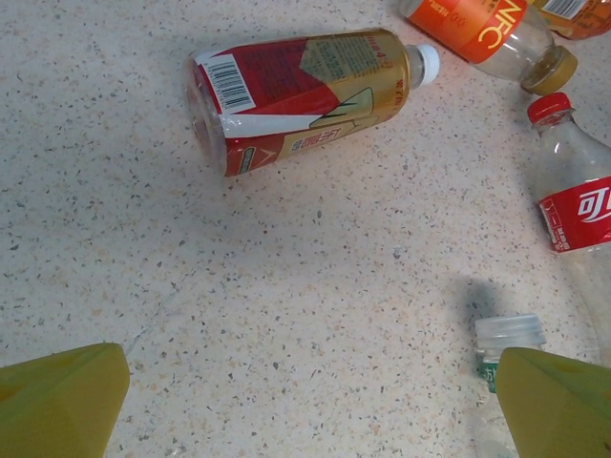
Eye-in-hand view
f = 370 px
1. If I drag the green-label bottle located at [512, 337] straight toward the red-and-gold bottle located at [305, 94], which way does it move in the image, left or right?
Left.
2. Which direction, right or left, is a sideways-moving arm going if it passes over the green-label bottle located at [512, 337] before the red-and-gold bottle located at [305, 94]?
Left.
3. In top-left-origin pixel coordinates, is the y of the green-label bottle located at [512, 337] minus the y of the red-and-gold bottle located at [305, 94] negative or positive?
Positive.
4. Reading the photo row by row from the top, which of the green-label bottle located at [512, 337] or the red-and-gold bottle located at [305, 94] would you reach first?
The red-and-gold bottle.
